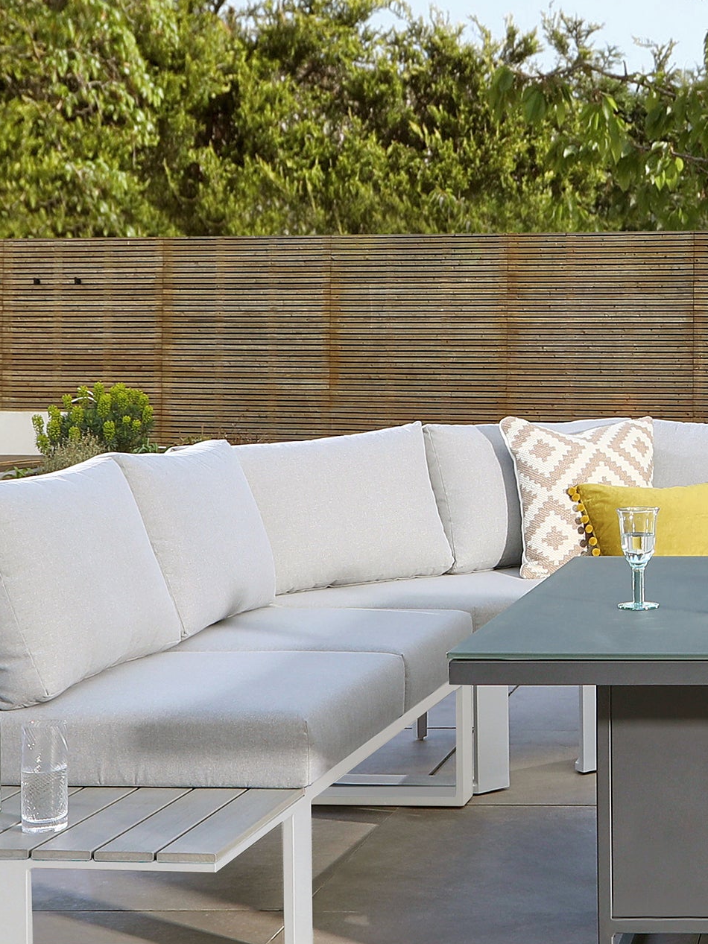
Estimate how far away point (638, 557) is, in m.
3.09
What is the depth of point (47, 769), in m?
2.67
